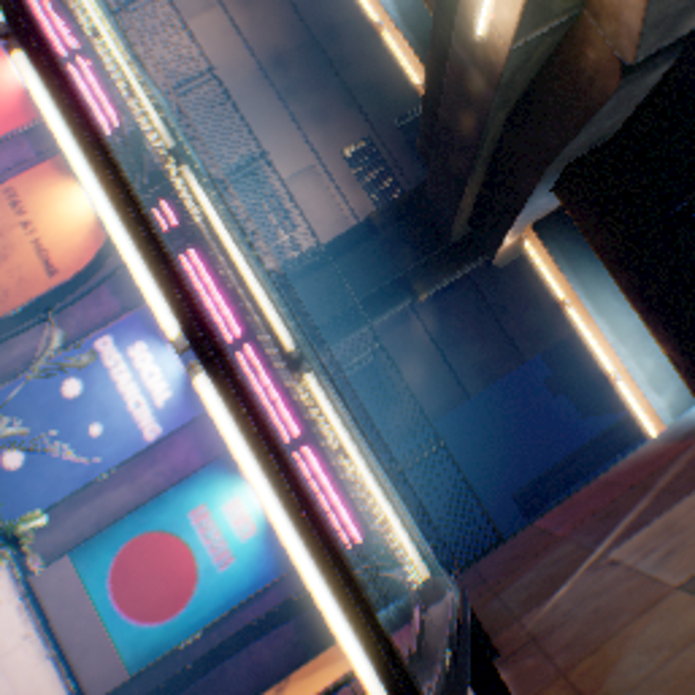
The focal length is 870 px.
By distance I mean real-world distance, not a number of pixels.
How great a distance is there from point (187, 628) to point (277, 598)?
173 cm

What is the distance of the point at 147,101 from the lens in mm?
8535

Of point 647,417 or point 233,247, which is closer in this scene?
point 233,247

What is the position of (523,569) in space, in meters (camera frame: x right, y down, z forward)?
(2.98, 3.54, 14.83)

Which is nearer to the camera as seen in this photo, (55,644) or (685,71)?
(685,71)

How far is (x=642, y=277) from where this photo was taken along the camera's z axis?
1833 cm

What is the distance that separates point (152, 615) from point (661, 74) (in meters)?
14.2

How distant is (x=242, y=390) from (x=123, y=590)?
14342 mm

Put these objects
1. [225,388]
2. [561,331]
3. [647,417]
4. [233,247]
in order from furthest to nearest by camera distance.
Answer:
[561,331] → [647,417] → [233,247] → [225,388]

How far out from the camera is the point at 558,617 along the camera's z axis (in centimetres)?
1109

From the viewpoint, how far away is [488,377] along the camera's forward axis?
3923cm

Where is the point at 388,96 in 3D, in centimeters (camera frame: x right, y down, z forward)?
(204, -1241, 4091)

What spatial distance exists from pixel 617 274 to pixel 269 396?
841cm

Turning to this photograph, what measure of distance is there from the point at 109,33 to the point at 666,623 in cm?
800

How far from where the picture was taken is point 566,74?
1525 centimetres

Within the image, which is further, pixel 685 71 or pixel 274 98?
pixel 274 98

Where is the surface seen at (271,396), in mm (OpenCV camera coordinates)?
(-1399, 817, 17765)

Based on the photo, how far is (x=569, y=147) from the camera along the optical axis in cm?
1669

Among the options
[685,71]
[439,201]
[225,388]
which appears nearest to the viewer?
[225,388]

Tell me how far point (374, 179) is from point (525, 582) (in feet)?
98.0

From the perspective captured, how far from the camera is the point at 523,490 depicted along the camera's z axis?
2523 inches

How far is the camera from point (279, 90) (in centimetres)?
4113

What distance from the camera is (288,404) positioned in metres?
17.7
